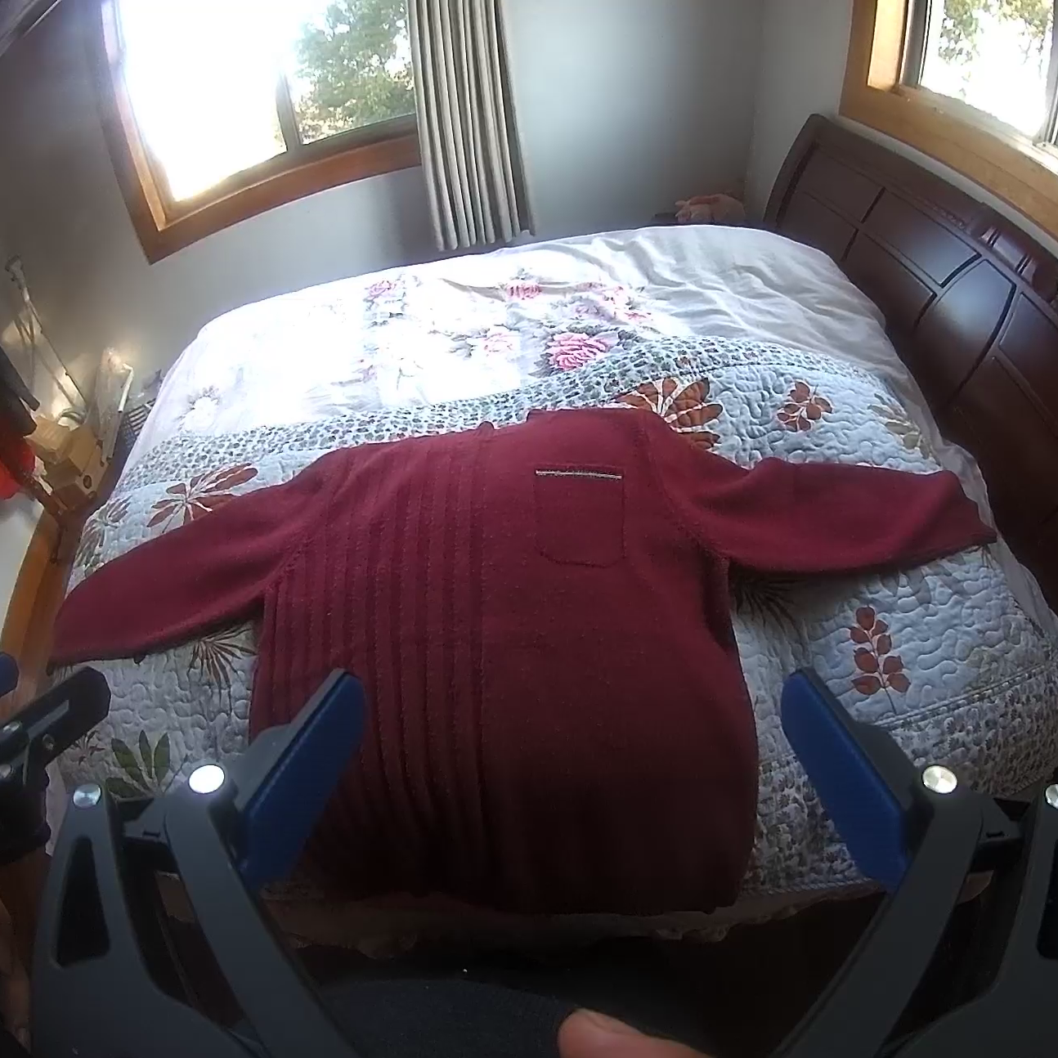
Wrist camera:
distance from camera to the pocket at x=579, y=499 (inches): 19.4
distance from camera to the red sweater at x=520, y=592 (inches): 17.1
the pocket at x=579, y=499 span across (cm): 8.5
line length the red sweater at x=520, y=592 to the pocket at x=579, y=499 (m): 0.114
